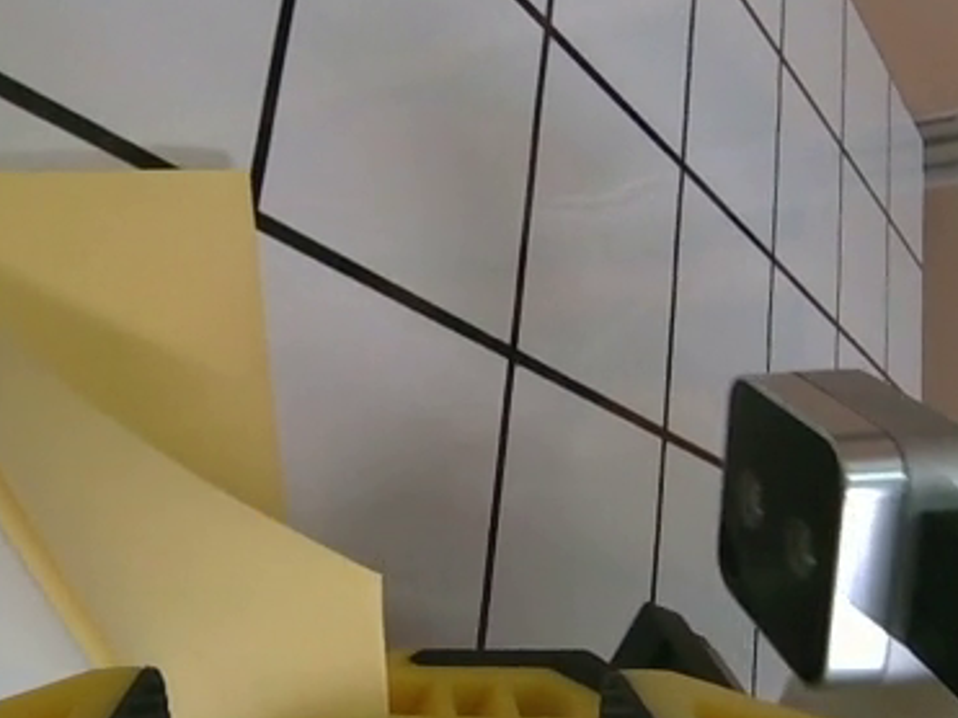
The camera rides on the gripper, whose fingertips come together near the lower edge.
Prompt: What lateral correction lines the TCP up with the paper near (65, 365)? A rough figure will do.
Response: Left: 0.05 metres

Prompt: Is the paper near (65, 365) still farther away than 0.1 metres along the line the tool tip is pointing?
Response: No

